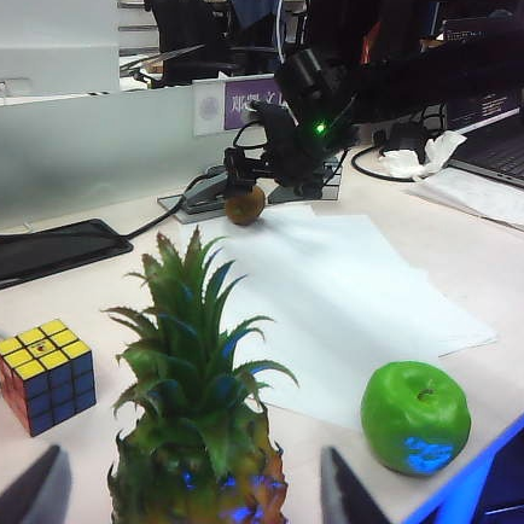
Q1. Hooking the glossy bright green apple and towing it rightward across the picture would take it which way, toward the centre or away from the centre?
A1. Away from the centre

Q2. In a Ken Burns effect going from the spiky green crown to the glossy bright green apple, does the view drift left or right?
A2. Right

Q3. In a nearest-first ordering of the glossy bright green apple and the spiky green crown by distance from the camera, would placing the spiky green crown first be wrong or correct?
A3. Correct

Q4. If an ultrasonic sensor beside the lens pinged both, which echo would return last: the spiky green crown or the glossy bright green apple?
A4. The glossy bright green apple

